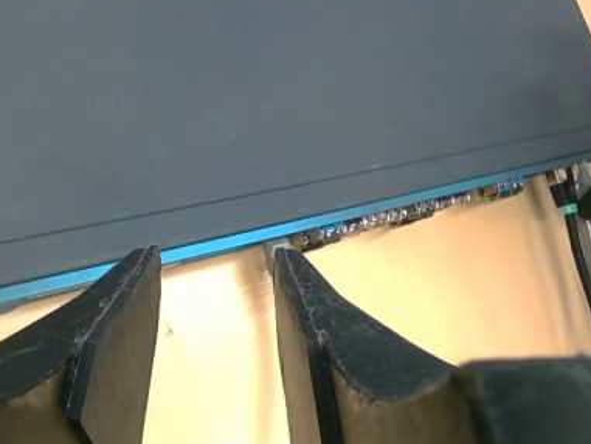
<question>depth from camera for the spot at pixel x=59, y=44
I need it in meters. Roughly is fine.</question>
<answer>~0.24 metres</answer>
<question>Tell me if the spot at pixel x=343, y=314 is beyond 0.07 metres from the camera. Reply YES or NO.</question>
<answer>YES</answer>
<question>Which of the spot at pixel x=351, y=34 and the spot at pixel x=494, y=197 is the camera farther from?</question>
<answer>The spot at pixel x=494, y=197</answer>
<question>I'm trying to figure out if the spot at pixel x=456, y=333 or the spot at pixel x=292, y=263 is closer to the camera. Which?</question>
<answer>The spot at pixel x=292, y=263</answer>
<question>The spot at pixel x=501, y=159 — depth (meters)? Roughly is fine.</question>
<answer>~0.37 metres</answer>
